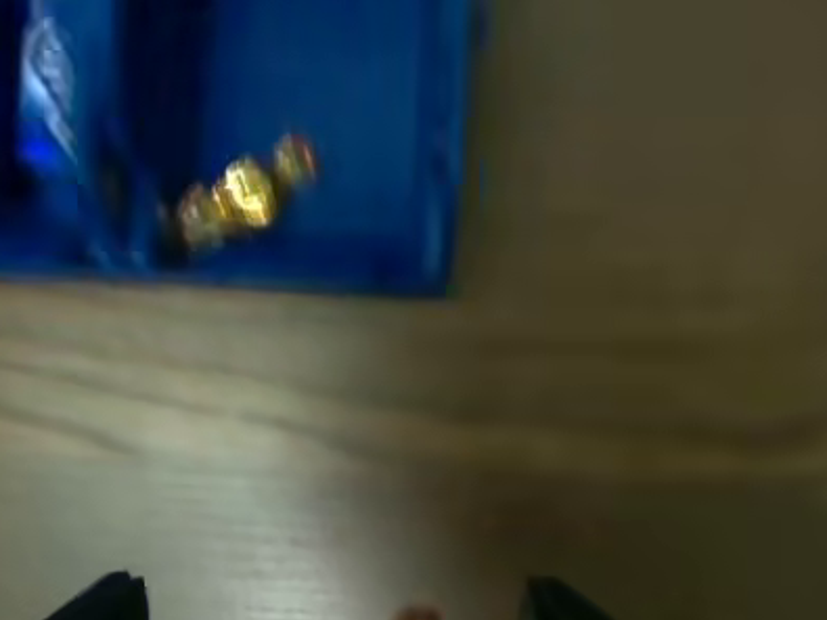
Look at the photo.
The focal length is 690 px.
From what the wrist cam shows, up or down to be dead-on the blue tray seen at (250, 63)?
Up.

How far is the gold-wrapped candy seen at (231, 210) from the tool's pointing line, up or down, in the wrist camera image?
Up: 0.2 inches.

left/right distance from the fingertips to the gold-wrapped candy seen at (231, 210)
Left: 1.7 inches.

